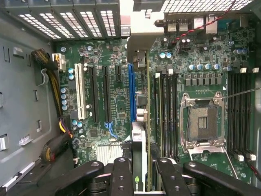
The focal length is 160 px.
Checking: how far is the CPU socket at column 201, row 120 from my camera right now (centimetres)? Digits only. 26.7
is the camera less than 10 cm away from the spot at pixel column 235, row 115 No
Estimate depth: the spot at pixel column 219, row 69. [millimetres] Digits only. 262
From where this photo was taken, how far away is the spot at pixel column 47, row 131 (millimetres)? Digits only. 224
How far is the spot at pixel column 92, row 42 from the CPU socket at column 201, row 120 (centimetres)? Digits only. 21.9
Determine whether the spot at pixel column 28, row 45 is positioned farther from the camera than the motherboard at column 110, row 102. No
